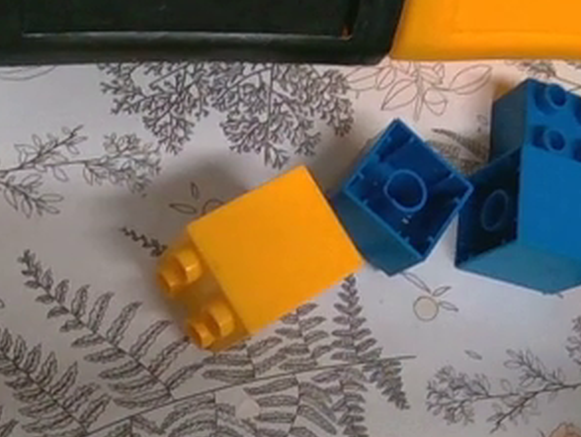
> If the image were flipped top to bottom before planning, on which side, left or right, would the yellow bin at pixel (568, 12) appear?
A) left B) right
B) right
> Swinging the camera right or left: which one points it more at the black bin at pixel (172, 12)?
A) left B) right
A) left
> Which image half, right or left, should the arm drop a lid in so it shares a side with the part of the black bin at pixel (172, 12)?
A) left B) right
A) left
